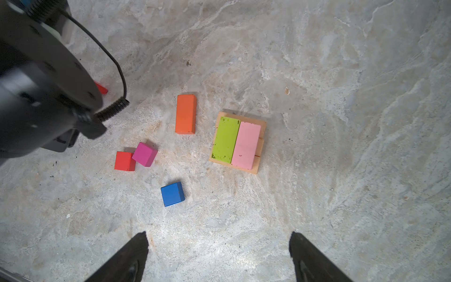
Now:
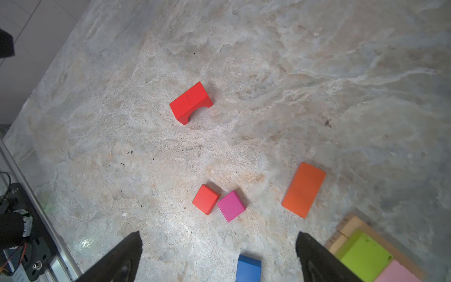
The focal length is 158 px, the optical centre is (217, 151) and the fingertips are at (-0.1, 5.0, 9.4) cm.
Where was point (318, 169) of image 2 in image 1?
[190, 95]
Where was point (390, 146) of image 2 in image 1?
[227, 59]
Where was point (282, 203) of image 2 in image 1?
[176, 131]
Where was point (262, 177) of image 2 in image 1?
[160, 122]
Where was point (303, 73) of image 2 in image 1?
[161, 38]
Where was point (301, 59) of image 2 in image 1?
[157, 29]
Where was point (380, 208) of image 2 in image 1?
[236, 100]
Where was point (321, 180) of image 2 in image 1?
[196, 102]
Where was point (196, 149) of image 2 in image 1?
[107, 130]
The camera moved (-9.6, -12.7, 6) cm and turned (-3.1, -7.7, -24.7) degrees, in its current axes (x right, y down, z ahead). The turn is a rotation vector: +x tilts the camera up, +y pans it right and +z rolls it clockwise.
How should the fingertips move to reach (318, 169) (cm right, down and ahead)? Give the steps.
Match in image 1: (190, 95)
Lens distortion: small
With the camera's turn undone = (190, 95) rotated by (3.1, 7.7, 24.7) degrees = (239, 84)
Disparity in y = 84 - 169 = -85 px
Pixels from centre = 84 - 151 = -67 px
Depth = (focal length * move down - pixels from centre * move ahead) / disparity = (158 * (-12.7) - (-67) * 6) / (-85) = (-2006.6 - (-402)) / (-85) = -1604.6 / (-85) = 18.9 cm
Right of the camera ~ 12.1 cm
Down from the camera ~ 1.9 cm
Offset = (right, down, depth) - fingertips = (12.1, 1.9, 18.9) - (-0.1, 5.0, 9.4) = (12.2, -3.1, 9.5) cm
Is that point where the fingertips would close? no
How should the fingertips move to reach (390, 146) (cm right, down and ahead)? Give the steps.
Match in image 1: (227, 59)
Lens distortion: small
With the camera's turn undone = (227, 59) rotated by (3.1, 7.7, 24.7) degrees = (291, 62)
Disparity in x = 291 - 390 = -99 px
Pixels from centre = 291 - 217 = 74 px
Depth = (focal length * move right - pixels from centre * move ahead) / disparity = (158 * (-9.6) - 74 * 6) / (-99) = (-1516.8 - 444) / (-99) = -1960.8 / (-99) = 19.8 cm
Right of the camera = (x - centre x) * depth / focal length = (390 - 217) * 19.8 / 158 = 21.7 cm
Down from the camera = (y - centre y) * depth / focal length = (146 - 151) * 19.8 / 158 = -0.6 cm
Offset = (right, down, depth) - fingertips = (21.7, -0.6, 19.8) - (-0.1, 5.0, 9.4) = (21.8, -5.6, 10.4) cm
Is that point where the fingertips would close? no
